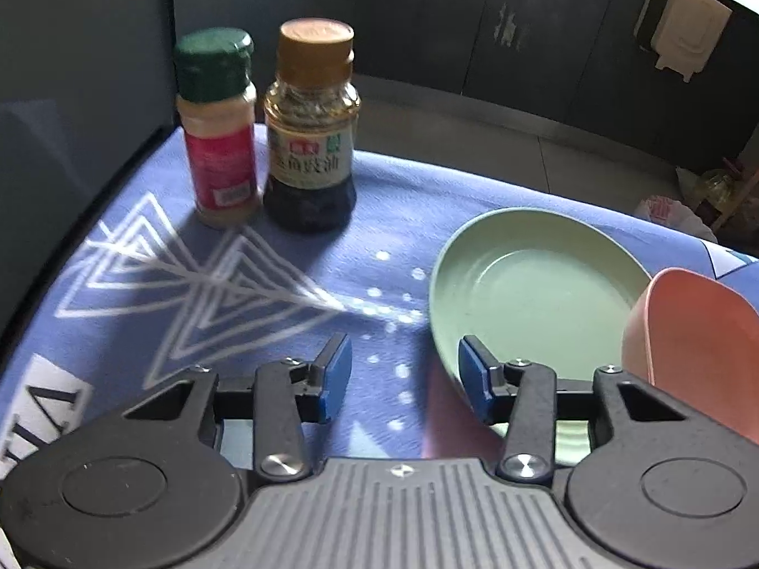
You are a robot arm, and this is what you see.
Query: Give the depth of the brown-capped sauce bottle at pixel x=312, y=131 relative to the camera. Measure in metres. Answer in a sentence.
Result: The depth of the brown-capped sauce bottle at pixel x=312, y=131 is 0.177 m.
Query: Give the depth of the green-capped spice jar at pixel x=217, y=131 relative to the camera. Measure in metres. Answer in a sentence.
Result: The depth of the green-capped spice jar at pixel x=217, y=131 is 0.170 m.
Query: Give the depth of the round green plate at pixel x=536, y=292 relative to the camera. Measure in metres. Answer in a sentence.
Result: The depth of the round green plate at pixel x=536, y=292 is 0.212 m.
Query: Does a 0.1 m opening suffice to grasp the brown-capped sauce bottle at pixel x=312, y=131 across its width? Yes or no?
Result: Yes.
